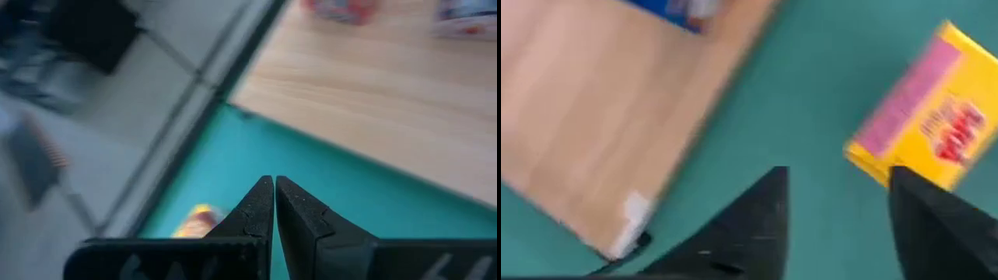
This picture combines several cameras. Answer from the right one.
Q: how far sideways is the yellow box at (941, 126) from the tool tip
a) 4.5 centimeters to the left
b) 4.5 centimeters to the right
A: b)
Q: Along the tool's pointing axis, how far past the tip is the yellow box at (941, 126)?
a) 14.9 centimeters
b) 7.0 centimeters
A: b)
